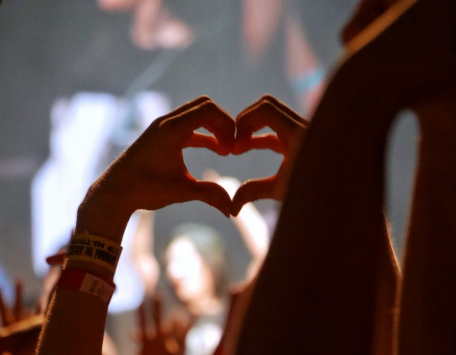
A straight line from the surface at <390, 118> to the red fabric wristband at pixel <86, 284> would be 362mm long.
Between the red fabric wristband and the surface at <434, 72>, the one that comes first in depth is the surface at <434, 72>.
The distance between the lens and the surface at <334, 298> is 485mm.
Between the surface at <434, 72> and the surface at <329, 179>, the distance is 114mm.
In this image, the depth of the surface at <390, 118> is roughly 494mm.
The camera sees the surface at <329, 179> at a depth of 493mm.
